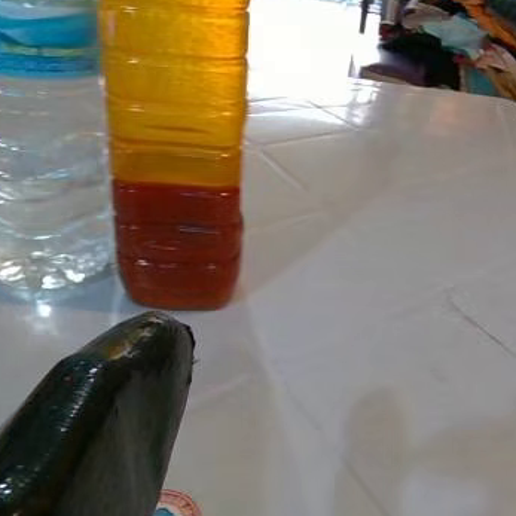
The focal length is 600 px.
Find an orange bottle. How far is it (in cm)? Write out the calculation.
Pixel: (173, 119)
Endpoints: (109, 132), (241, 132)
Size in the image = 241 - 109 = 132 px
True size ~ 5.1 cm
Depth = focal length * true size / size in the image = 600 * 5.1 / 132 = 23.2 cm
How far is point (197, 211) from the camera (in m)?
0.253
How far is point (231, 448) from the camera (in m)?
0.213
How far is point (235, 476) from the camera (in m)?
0.203
